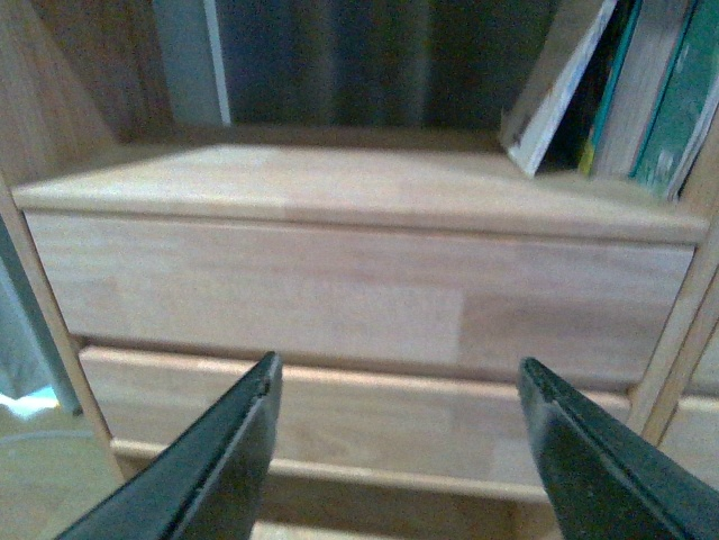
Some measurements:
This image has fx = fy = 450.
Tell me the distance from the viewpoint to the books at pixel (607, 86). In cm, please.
37.7cm

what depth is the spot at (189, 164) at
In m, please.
0.449m

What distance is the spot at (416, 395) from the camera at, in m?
0.432m

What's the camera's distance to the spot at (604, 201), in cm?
35.6cm

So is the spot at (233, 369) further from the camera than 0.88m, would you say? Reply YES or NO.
NO

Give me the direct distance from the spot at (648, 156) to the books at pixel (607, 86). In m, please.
0.071m

